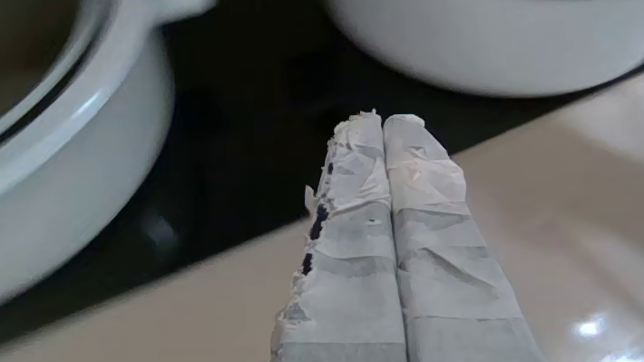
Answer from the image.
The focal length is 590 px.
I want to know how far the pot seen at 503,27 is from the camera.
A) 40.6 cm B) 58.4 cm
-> A
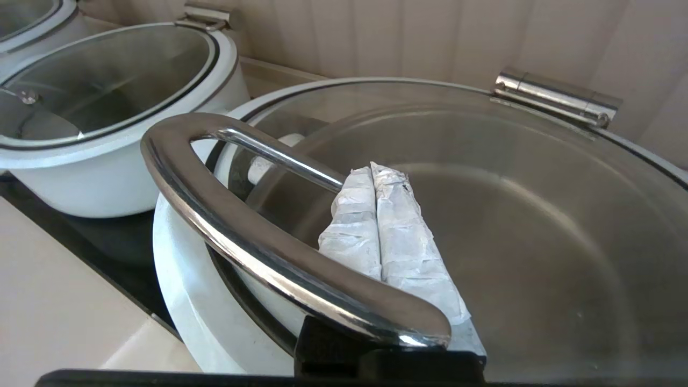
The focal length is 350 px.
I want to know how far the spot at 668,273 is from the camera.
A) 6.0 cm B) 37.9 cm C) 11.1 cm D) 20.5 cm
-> D
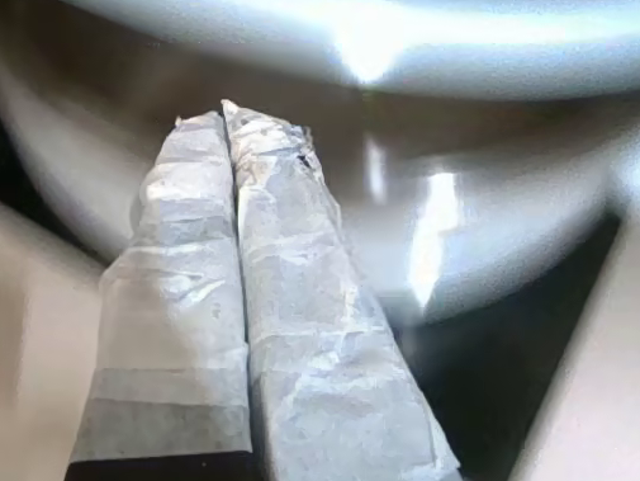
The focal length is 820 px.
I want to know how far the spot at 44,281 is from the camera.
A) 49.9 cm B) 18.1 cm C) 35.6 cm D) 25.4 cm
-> C
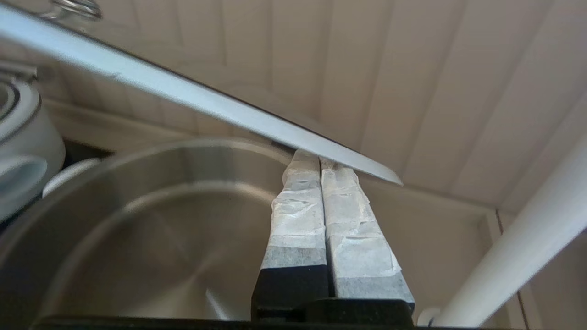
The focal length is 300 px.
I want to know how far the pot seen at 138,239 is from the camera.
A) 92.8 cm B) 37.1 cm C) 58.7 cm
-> B
